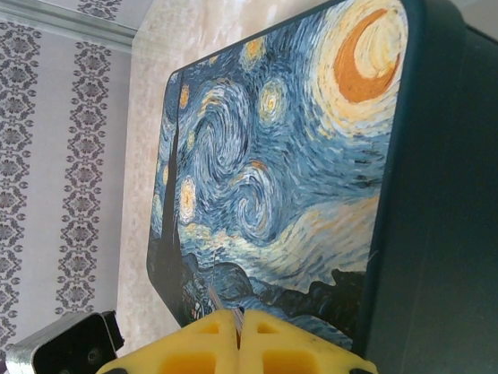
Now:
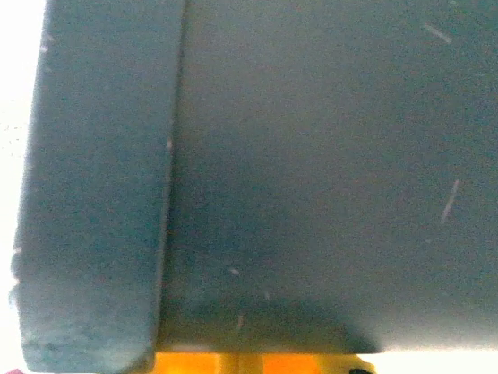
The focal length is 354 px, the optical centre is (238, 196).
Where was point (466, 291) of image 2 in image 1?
out of view
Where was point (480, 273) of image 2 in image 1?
out of view
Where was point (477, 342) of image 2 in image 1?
out of view
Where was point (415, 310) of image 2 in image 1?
out of view
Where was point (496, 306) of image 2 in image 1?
out of view
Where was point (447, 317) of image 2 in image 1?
out of view
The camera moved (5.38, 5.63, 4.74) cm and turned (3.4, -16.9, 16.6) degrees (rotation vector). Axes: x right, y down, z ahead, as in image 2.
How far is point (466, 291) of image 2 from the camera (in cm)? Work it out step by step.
Match in image 1: out of view, so can't triangulate
Estimated depth ≈ 6.1 cm
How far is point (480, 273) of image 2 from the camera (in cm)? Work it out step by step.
Match in image 1: out of view, so can't triangulate
Estimated depth ≈ 6.1 cm
